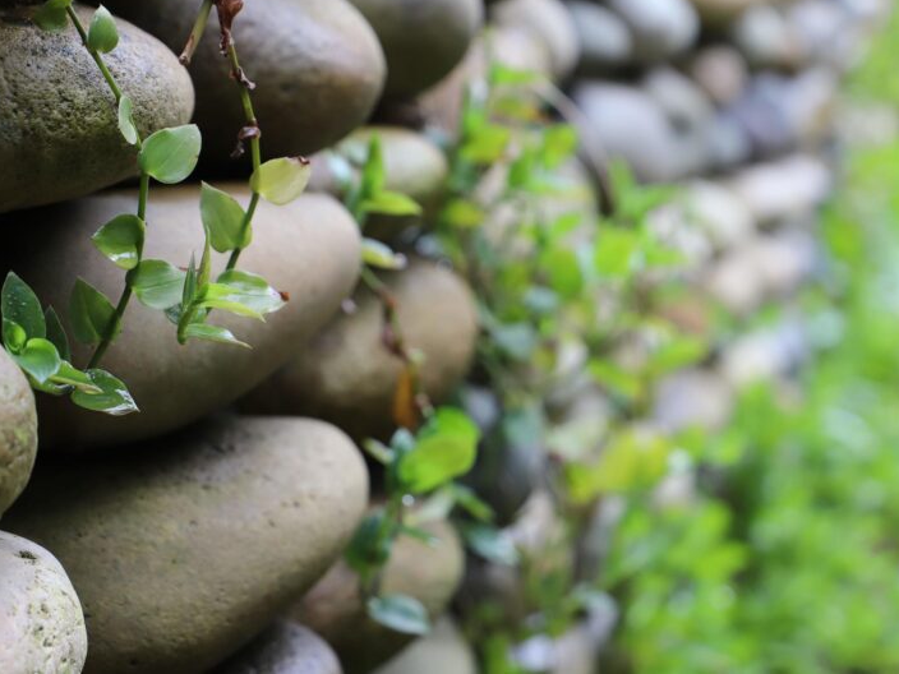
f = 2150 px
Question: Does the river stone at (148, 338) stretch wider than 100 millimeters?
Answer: Nope.

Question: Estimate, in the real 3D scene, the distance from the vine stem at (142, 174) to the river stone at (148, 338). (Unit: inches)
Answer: 2.7 inches.

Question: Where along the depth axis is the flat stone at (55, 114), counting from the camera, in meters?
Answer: 0.659 meters.

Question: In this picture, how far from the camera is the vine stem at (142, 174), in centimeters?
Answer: 66.2 centimeters.

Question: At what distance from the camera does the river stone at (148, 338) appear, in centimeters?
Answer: 70.5 centimeters.

